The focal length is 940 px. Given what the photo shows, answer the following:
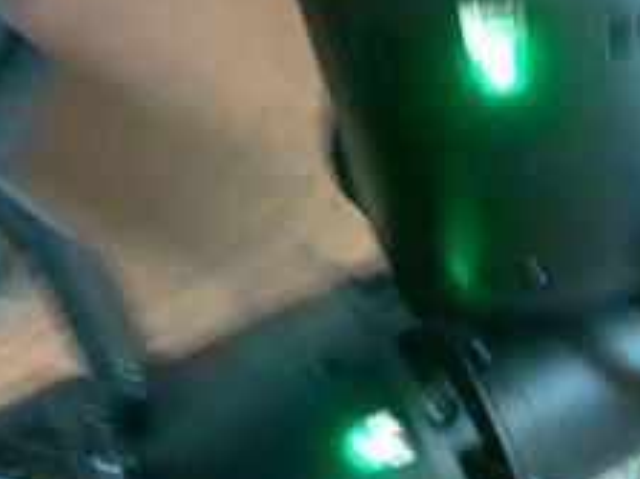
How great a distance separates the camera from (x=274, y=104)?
0.586m

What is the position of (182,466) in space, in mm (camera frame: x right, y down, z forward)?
(-23, 37, 151)

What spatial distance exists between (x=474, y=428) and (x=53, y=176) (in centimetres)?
31.6

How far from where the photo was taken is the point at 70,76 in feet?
1.508

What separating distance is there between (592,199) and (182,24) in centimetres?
45.3

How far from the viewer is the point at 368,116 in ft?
0.399

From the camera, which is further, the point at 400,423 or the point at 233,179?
the point at 233,179

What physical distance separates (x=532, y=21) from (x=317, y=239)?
46.1 centimetres

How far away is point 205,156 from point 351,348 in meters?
0.373

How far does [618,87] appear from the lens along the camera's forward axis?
0.114 meters

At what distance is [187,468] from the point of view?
0.150m

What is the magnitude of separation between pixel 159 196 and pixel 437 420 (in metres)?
0.341

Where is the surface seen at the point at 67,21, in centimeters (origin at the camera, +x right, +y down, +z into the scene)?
(-12.8, -11.0, 47.3)

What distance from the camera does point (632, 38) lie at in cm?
11.0

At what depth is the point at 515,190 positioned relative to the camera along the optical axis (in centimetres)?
12.4

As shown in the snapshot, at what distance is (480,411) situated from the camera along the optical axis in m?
0.153

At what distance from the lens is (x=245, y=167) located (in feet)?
1.772

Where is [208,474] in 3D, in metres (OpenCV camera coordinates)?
(-0.018, 0.039, 0.150)
